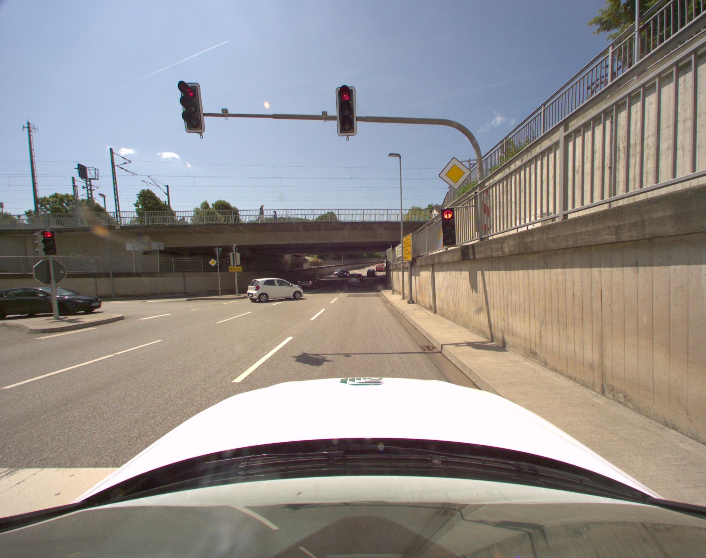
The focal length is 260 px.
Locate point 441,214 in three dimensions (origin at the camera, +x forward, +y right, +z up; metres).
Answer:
(6.43, 2.04, 1.52)

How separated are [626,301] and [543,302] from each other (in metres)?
1.22

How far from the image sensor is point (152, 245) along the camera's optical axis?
23.2 m

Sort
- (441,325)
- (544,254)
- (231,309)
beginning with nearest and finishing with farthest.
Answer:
(544,254) → (441,325) → (231,309)

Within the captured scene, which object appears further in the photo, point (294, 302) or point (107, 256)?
point (107, 256)

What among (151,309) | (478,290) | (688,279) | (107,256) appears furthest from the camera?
(107,256)

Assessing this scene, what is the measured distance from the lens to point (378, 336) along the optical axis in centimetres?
689

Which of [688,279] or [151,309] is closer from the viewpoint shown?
[688,279]

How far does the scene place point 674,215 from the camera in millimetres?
2063

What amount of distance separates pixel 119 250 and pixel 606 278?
1295 inches

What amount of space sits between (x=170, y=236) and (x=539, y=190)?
2992cm

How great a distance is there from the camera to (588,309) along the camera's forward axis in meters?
3.07

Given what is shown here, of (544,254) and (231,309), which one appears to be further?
(231,309)

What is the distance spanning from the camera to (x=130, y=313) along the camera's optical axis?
12742 millimetres

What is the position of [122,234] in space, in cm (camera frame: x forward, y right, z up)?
(2406, -2143, 381)

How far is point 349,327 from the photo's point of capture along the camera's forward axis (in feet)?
26.7

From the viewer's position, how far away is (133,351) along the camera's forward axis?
5787 millimetres

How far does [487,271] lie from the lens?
5493 millimetres

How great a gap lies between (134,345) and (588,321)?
856cm

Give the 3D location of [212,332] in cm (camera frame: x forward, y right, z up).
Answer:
(779, -428, -160)

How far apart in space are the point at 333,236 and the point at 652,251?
1029 inches

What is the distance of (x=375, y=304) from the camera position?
1447 centimetres

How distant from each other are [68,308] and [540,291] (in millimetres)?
18602
